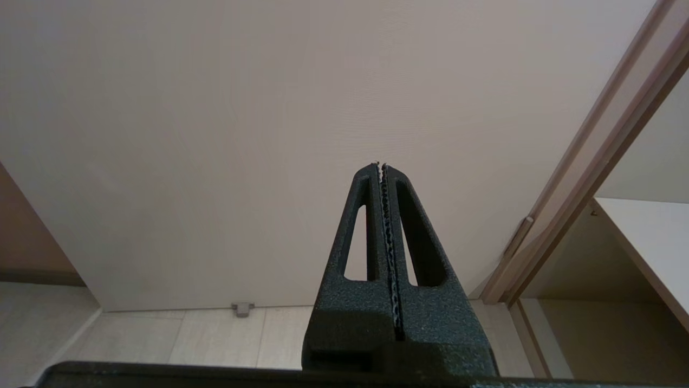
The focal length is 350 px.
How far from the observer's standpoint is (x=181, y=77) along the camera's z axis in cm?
45.6

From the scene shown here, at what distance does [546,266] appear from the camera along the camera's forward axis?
0.751 metres

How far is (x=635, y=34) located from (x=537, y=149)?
7.65 inches

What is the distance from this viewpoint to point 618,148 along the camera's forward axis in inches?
21.37

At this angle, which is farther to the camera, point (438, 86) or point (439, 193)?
point (439, 193)

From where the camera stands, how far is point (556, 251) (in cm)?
71.0

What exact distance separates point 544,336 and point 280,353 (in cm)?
61.0

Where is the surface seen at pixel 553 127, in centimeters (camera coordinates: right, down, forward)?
(33.1, -10.5, 54.4)

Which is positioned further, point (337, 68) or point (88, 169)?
point (88, 169)

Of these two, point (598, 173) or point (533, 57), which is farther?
point (598, 173)

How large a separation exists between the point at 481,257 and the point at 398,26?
1.801 ft

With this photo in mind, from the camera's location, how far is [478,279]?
84.4 centimetres

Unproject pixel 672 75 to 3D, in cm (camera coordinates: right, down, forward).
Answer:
(44.0, -16.0, 45.8)

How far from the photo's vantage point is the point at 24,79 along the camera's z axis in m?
0.446

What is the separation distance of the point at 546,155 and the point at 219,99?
53.0 cm

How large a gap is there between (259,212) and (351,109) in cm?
26.3

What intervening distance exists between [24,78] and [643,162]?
0.904 meters

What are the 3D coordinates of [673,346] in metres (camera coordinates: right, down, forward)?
(0.742, 0.344, 0.770)

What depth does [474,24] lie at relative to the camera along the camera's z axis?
433 millimetres

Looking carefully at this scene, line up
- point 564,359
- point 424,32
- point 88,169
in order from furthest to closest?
1. point 564,359
2. point 88,169
3. point 424,32

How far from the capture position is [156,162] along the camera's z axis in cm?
54.4

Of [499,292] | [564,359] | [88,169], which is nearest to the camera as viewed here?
[88,169]

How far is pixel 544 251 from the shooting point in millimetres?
730
